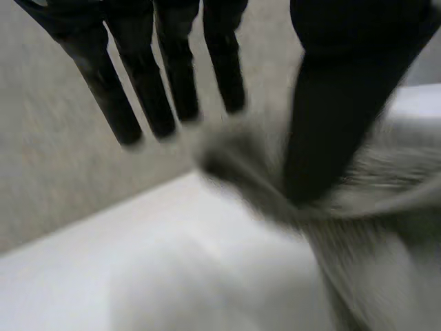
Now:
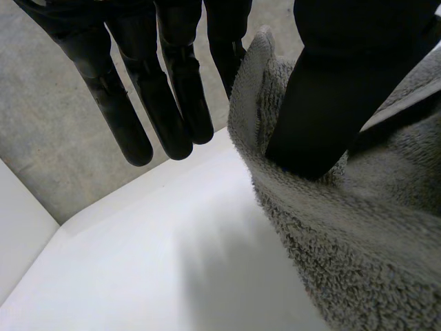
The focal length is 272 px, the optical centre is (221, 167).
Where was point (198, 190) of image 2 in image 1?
[102, 280]
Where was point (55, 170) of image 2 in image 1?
out of view
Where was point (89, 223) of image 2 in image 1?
out of view
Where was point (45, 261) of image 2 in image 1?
out of view
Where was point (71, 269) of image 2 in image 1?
out of view
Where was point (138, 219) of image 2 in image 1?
[13, 319]
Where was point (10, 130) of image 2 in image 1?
out of view
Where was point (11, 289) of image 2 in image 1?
out of view
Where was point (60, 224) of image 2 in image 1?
out of view
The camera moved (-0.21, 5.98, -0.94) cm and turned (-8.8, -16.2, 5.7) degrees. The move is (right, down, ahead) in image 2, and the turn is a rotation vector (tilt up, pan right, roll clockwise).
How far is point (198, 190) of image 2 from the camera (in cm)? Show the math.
Same point in image 1: (102, 280)
Lens distortion: small
With the camera's turn undone = (102, 280) rotated by (8.8, 16.2, -5.7) degrees = (197, 234)
Disparity in y = 234 - 190 = 44 px
Pixels from centre = 234 - 167 = 67 px
Depth = (focal length · move down - pixels from centre · move ahead) / disparity = (272 · 5.98 - 67 · (-0.94)) / 44 = (1626.56 - (-62.98)) / 44 = 1689.54 / 44 = 38.4 cm
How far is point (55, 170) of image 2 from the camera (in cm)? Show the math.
Same point in image 1: out of view, so can't triangulate
Depth by eye ≈ 57.1 cm
